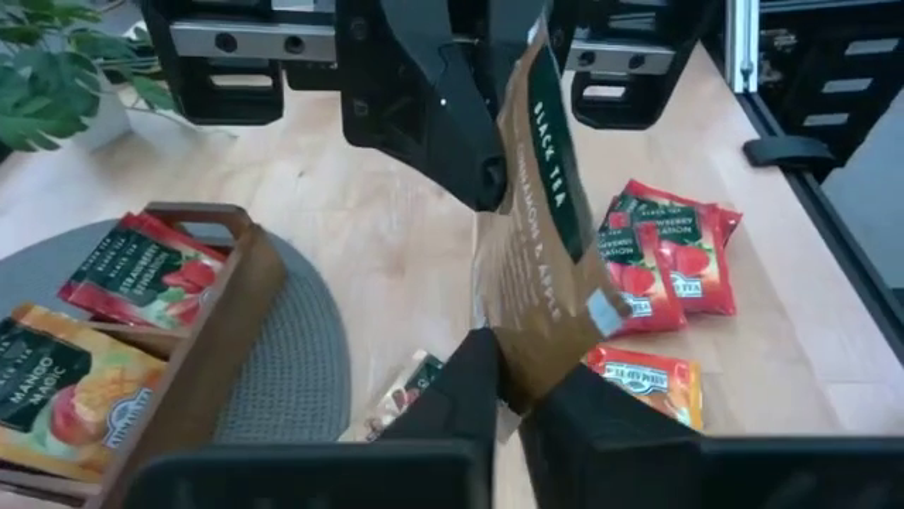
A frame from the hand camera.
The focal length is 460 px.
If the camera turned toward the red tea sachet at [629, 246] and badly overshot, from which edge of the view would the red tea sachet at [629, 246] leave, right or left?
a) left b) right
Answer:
a) left
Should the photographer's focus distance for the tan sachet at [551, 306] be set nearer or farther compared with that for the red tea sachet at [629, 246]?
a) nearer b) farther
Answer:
a) nearer
